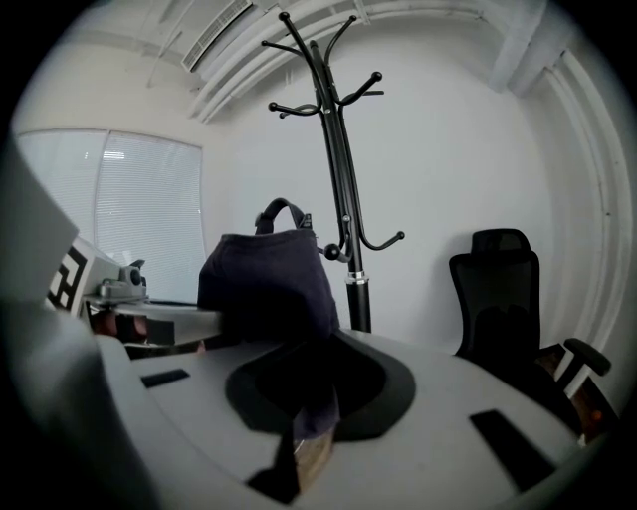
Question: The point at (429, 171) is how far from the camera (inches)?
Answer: About 26.5 inches.

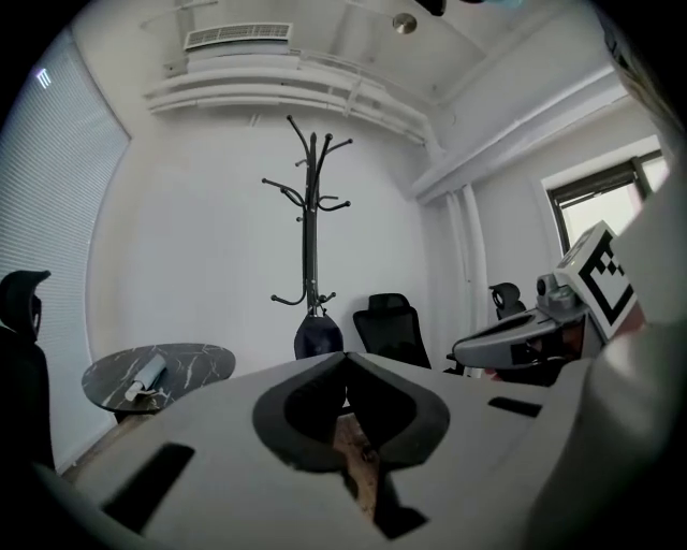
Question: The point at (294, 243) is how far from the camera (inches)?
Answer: About 44.8 inches.

